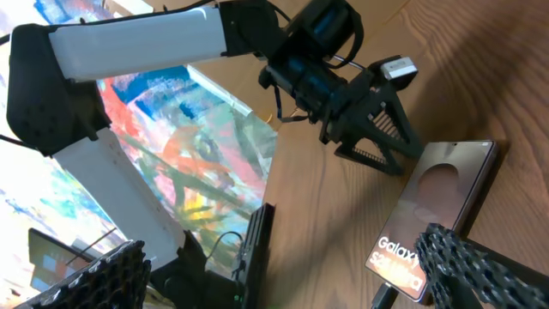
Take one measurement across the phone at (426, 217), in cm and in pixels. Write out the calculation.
Real size ≈ 16.1 cm
Opposite edges: (392, 286), (464, 142)
Size in the image = sqrt((464 - 392)^2 + (286 - 142)^2) = 161 px
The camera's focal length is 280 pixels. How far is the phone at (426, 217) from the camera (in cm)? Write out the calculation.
Depth = focal length * real size / size in the image = 280 * 16.1 / 161 = 28.0 cm
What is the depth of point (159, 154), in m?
1.121
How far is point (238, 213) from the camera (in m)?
1.254
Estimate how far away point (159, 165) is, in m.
1.160
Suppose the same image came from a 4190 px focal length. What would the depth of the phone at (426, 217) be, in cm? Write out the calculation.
Depth = focal length * real size / size in the image = 4190 * 16.1 / 161 = 419.0 cm
